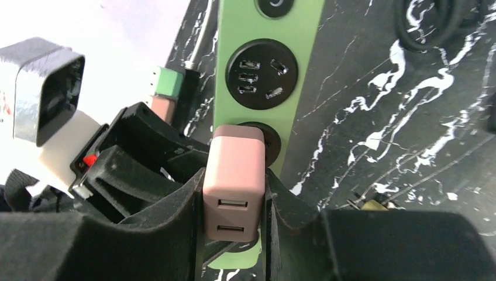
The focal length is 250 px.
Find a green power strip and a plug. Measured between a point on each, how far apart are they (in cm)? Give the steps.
Green power strip: at (247, 26), depth: about 11.3 cm
Plug: at (234, 172), depth: about 11.3 cm
Difference across the image: about 6.6 cm
Depth difference = 11.3 - 11.3 = 0.0 cm
Straight-line distance = sqrt(difference across the image^2 + depth difference^2) = sqrt(6.6^2 + 0.0^2) = 6.6 cm
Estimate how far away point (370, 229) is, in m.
0.033
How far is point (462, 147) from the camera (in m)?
0.213
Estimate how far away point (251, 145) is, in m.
0.127
